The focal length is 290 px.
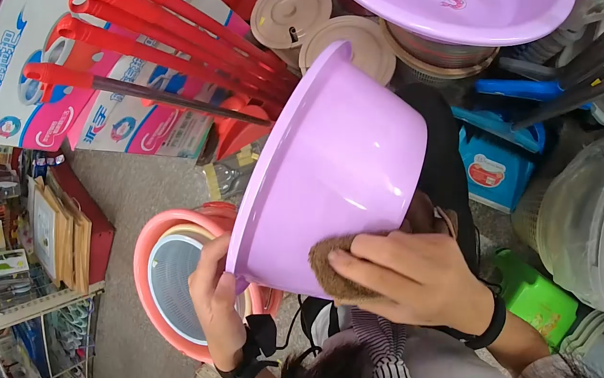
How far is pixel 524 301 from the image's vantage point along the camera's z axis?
50.0 cm

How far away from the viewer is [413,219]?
0.965 feet

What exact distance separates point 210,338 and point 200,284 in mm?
59

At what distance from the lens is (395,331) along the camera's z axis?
0.31 m

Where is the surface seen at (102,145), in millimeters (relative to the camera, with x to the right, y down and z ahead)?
(-489, -103, 588)

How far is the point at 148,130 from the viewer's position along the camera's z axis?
0.69 metres

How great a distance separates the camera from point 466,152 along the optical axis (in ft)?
2.36

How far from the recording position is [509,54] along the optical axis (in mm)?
492

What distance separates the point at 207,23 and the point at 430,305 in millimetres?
460

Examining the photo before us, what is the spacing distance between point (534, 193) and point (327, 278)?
707mm

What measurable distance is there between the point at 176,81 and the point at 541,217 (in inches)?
34.65

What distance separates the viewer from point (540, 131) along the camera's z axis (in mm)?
583

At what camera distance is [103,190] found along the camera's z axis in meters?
1.15

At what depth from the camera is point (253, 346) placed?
314 millimetres

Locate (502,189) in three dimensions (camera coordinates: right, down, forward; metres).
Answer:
(0.571, 0.004, 0.696)

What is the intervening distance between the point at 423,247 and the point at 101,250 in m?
1.35

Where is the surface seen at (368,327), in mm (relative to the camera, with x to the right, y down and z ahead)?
(76, 166, 315)
